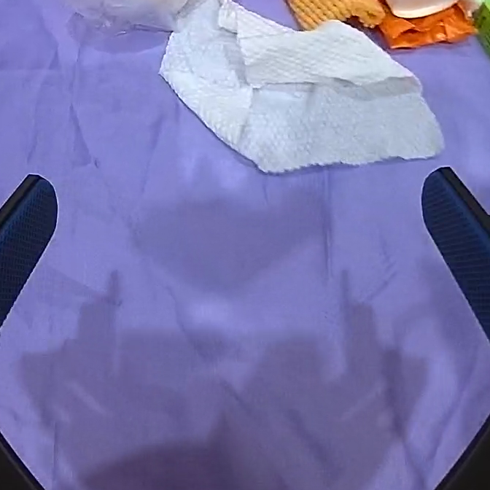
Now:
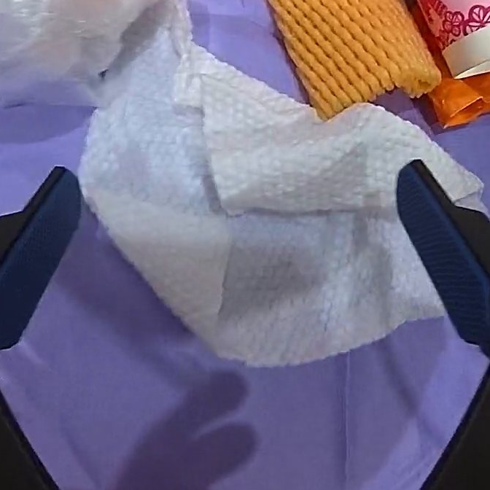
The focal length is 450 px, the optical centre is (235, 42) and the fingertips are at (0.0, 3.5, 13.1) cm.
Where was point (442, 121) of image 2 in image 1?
[390, 44]
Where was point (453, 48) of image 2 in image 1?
out of view
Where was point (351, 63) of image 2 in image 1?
[324, 3]
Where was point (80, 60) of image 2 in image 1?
out of view
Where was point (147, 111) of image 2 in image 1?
[202, 35]
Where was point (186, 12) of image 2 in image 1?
out of view
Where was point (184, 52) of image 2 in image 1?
[225, 3]
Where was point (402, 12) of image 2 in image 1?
out of view
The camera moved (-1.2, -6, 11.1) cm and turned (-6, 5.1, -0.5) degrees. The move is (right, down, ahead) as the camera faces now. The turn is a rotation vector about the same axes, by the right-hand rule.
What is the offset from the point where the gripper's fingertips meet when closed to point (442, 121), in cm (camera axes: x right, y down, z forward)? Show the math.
Same point in image 1: (390, 44)
Lens distortion: large, but it has little effect on this depth
Corrected for the turn = (390, 44) rotated by (6, -5.1, 0.5) degrees = (347, -2)
Disparity in y = -2 - 121 = -123 px
Pixels from centre = -2 - 42 = -44 px
Depth = (focal length * move down - pixels from centre * move ahead) / disparity = (450 * (-6) - (-44) * 11.1) / (-123) = (-2700 - (-488.4)) / (-123) = -2211.6 / (-123) = 18.0 cm
Right of the camera: about 9.0 cm
Down from the camera: about 3.5 cm
Offset = (right, down, depth) - fingertips = (9.0, 3.5, 18.0) - (0.0, 3.5, 13.1) = (9.0, 0.0, 4.9) cm
Between the fingers? no
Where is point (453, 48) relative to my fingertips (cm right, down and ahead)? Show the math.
Same point in image 1: out of view, so can't triangulate
Estimated depth: about 15.3 cm
Right of the camera: about 8.1 cm
Down from the camera: about 0.2 cm
Offset = (right, down, depth) - fingertips = (8.1, 0.2, 15.3) - (0.0, 3.5, 13.1) = (8.1, -3.3, 2.2) cm
Between the fingers? no
